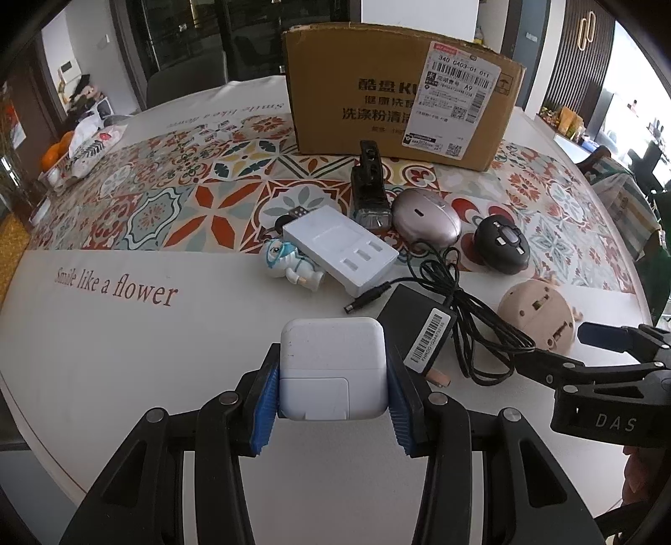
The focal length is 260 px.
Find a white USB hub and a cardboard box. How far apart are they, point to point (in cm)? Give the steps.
White USB hub: at (340, 250), depth ≈ 17.6 cm
Cardboard box: at (399, 90), depth ≈ 18.1 cm
Offset across the image ≈ 16.4 cm
Depth offset = 18.1 − 17.6 = 0.5 cm
Distance = √(offset across the image² + depth offset²) = √(16.4² + 0.5²) = 16.4 cm
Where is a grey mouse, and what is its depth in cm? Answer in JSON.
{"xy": [426, 222], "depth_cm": 18.0}
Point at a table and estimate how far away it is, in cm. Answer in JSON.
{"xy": [126, 356], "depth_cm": 15.8}
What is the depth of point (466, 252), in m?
0.198
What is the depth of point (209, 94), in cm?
47.4
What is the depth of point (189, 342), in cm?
16.6
